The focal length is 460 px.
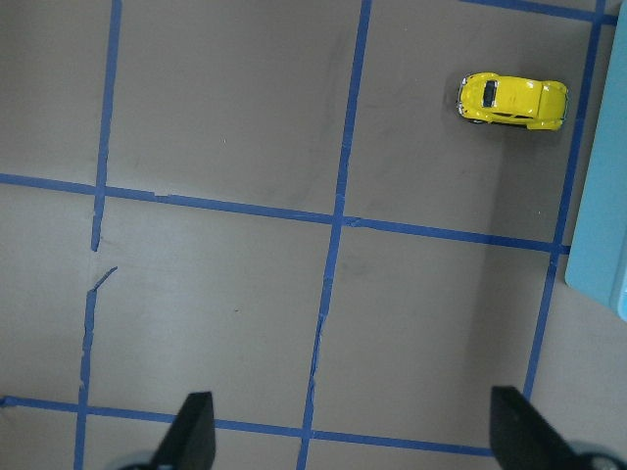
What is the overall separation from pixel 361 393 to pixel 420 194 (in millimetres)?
227

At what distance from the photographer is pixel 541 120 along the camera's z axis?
0.45 meters

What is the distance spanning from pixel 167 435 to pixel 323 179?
0.37 m

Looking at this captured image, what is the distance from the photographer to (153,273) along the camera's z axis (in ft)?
1.58

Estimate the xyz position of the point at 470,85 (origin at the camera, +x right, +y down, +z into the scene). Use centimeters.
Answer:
(15.4, -14.8, 45.2)

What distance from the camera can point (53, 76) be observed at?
0.45 meters

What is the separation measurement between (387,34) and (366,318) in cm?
29.5

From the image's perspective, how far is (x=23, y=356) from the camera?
487mm

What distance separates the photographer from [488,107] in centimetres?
44.4

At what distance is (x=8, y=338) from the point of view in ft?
1.59

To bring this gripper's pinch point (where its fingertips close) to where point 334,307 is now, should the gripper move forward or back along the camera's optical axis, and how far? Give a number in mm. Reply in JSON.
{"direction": "forward", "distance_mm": 331}

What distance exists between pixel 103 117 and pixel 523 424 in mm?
464

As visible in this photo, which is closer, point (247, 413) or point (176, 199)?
point (176, 199)

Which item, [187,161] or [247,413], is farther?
[247,413]

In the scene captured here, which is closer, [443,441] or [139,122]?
[139,122]

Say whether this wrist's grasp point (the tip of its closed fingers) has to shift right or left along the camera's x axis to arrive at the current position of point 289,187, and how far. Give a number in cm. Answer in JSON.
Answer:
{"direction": "left", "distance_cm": 3.9}

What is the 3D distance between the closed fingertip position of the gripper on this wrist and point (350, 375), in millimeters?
355

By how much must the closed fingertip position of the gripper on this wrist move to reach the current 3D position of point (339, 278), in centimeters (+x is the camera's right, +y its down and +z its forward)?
(1.4, -1.1, 32.7)

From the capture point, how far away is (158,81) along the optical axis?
0.46 m

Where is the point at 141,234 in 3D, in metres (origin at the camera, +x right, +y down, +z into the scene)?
(-0.181, -0.001, 0.475)

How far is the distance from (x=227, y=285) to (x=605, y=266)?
365 mm

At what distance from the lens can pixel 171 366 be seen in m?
0.49

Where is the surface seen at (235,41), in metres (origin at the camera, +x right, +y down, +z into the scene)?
(-0.080, -0.193, 0.454)

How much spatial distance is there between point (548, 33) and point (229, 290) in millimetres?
423

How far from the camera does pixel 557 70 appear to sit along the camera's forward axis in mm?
469
